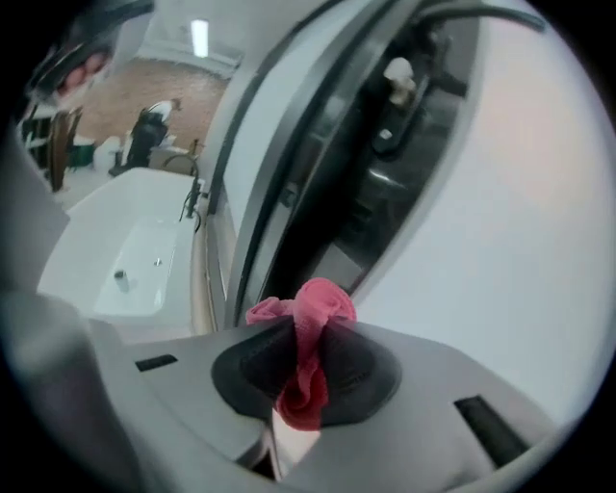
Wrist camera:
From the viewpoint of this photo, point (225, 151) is 1208 mm away.
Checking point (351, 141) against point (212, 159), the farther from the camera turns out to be point (212, 159).
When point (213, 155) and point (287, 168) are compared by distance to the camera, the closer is point (287, 168).
